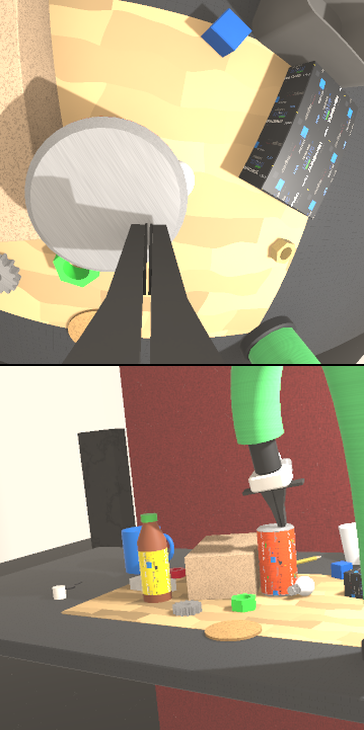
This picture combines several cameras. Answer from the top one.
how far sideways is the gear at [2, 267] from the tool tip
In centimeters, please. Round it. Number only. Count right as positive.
-15

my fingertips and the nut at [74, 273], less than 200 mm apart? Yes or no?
yes

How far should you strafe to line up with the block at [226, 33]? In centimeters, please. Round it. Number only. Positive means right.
6

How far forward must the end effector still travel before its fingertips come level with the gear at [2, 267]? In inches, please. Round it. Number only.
3

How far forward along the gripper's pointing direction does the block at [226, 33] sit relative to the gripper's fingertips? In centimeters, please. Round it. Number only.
13

